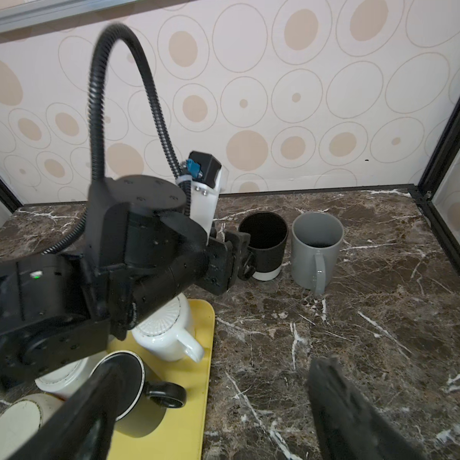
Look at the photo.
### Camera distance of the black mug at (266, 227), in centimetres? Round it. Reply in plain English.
Seen from the camera, the black mug at (266, 227) lies at a depth of 49 centimetres.

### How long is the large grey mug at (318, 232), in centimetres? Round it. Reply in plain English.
From one end to the other, the large grey mug at (318, 232) is roughly 13 centimetres.

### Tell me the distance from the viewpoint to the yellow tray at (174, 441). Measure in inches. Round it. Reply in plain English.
From the viewpoint of this photo, the yellow tray at (174, 441) is 14 inches away.

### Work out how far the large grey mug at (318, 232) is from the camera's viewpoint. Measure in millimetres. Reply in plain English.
The large grey mug at (318, 232) sits 463 millimetres from the camera.

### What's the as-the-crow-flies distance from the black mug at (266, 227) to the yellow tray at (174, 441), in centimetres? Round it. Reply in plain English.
A string stretched from the black mug at (266, 227) to the yellow tray at (174, 441) would measure 35 centimetres.

